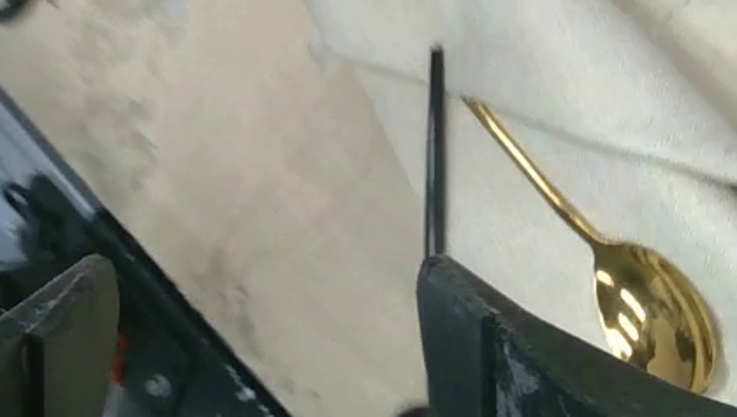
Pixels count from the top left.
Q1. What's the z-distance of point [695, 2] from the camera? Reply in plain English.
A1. It's roughly 253mm from the lens.

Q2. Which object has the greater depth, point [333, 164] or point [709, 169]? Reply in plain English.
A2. My answer is point [333, 164].

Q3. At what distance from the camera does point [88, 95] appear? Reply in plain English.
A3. Close to 478mm.

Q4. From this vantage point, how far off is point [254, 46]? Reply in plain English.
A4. 378mm, roughly.

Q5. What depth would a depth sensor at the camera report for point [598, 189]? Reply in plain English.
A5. The camera is 264mm from point [598, 189].

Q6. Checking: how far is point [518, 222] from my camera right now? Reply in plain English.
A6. That's 300mm.

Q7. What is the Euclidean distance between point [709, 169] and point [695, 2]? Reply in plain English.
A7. ~61mm

